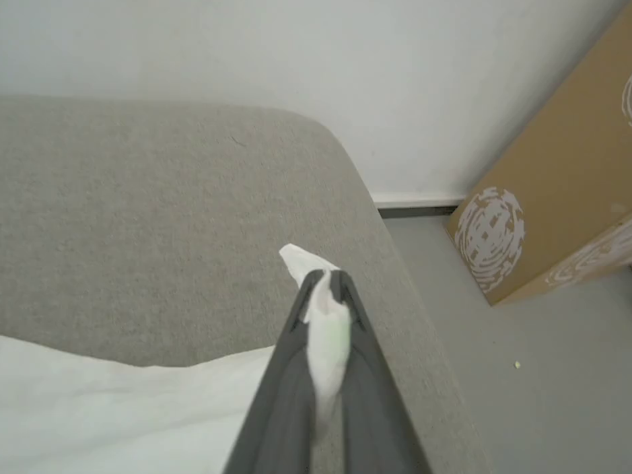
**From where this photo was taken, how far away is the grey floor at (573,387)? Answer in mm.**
683mm

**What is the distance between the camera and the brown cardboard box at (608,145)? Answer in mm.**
492mm

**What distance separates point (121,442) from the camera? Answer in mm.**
170mm

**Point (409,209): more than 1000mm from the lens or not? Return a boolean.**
False

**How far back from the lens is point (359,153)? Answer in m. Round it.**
0.64m

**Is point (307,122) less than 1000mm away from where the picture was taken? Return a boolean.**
True

